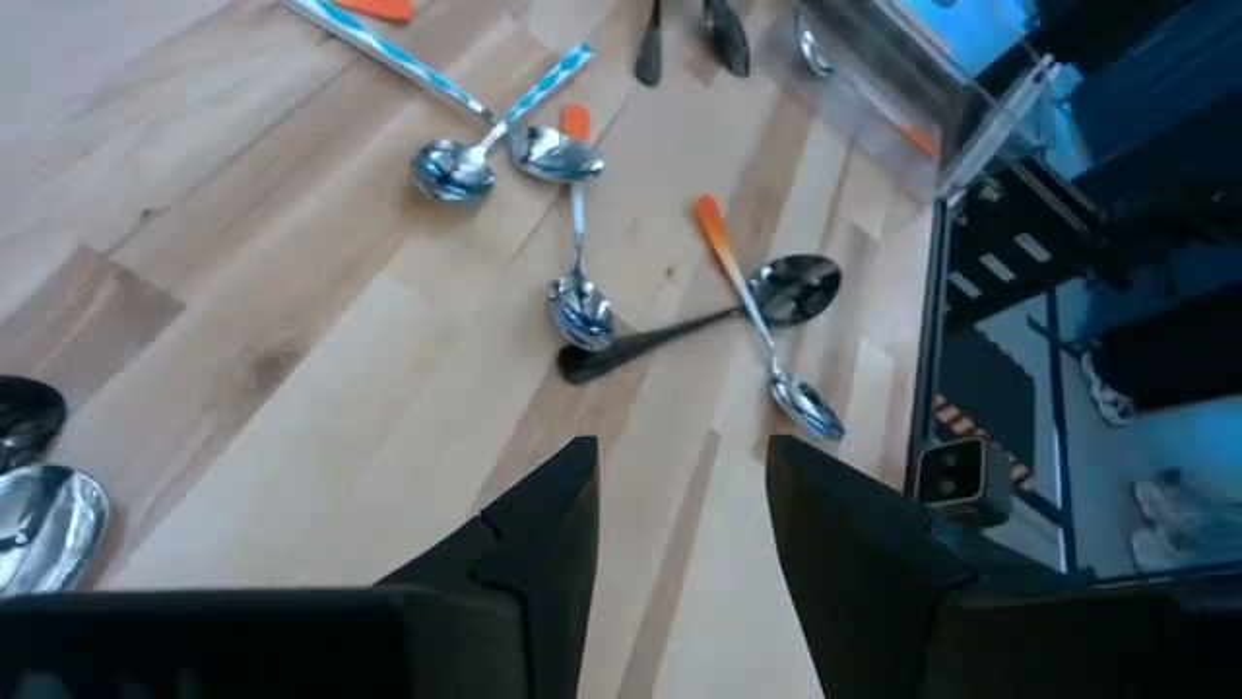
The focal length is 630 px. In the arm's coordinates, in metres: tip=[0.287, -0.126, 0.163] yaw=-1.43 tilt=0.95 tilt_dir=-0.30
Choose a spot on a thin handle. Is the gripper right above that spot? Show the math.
Thin handle: at (585, 366)
Going straight down, the gripper lands at: (425, 583)
Gap right in the image ≈ 0.061 m
Gap up in the image ≈ 0.105 m
Image right, in the arm's axes = (cos(yaw), sin(yaw)) = (cos(-1.43), sin(-1.43)) = (0.140, -0.990)
Image up, in the arm's axes = (-sin(yaw), cos(yaw)) = (0.990, 0.140)
Move = gap right × image right + gap up × image up = 0.061 × (0.140, -0.990) + 0.105 × (0.990, 0.140) = (0.112, -0.046) m
Target = tip + move = (0.287, -0.126) + (0.112, -0.046) = (0.399, -0.172) m
Length of the move = √(0.112² + (-0.046)²) = 0.121 m
Lined up (within 0.02 m)? 0.121 ≥ 0.02, so no
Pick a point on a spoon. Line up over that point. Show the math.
Spoon: at (800, 399)
Going straight down, the gripper lands at: (425, 583)
Gap right in the image ≈ 0.196 m
Gap up in the image ≈ 0.114 m
Image right, in the arm's axes = (cos(yaw), sin(yaw)) = (cos(-1.43), sin(-1.43)) = (0.140, -0.990)
Image up, in the arm's axes = (-sin(yaw), cos(yaw)) = (0.990, 0.140)
Move = gap right × image right + gap up × image up = 0.196 × (0.140, -0.990) + 0.114 × (0.990, 0.140) = (0.140, -0.178) m
Target = tip + move = (0.287, -0.126) + (0.140, -0.178) = (0.427, -0.304) m
Length of the move = √(0.140² + (-0.178)²) = 0.226 m
Lined up before the move (within 0.02 m)? 0.226 ≥ 0.02, so no
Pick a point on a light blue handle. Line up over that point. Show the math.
Light blue handle: at (579, 55)
Going straight down, the gripper lands at: (425, 583)
Gap right in the image ≈ 0.045 m
Gap up in the image ≈ 0.319 m
Image right, in the arm's axes = (cos(yaw), sin(yaw)) = (cos(-1.43), sin(-1.43)) = (0.140, -0.990)
Image up, in the arm's axes = (-sin(yaw), cos(yaw)) = (0.990, 0.140)
Move = gap right × image right + gap up × image up = 0.045 × (0.140, -0.990) + 0.319 × (0.990, 0.140) = (0.322, 0.000) m
Target = tip + move = (0.287, -0.126) + (0.322, 0.000) = (0.609, -0.126) m
Length of the move = √(0.322² + 0.000²) = 0.322 m
Lined up before the move (within 0.02 m)? 0.322 ≥ 0.02, so no
